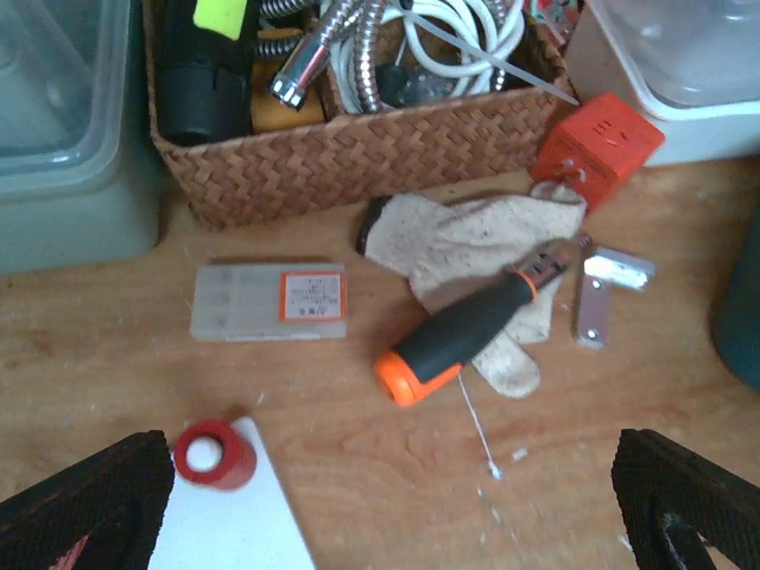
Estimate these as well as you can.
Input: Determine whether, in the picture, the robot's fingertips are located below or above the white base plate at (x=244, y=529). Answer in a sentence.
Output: The robot's fingertips appear above the white base plate at (x=244, y=529) in the picture.
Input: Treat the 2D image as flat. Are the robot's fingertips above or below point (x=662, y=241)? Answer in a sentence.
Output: The robot's fingertips appear below point (x=662, y=241) in the 2D image.
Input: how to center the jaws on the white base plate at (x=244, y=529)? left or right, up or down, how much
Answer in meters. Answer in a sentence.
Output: Move 0.079 m to the left and 0.149 m down to align with the white base plate at (x=244, y=529).
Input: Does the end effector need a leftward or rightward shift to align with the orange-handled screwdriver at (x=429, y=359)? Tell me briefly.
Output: Right, judging by the image.
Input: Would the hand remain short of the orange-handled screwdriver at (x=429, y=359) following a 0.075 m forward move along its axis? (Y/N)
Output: Y
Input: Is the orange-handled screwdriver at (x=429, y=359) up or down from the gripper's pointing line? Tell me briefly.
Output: Move the gripper down.
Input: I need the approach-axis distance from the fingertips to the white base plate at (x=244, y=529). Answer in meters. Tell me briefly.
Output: Estimated 0.094 m.
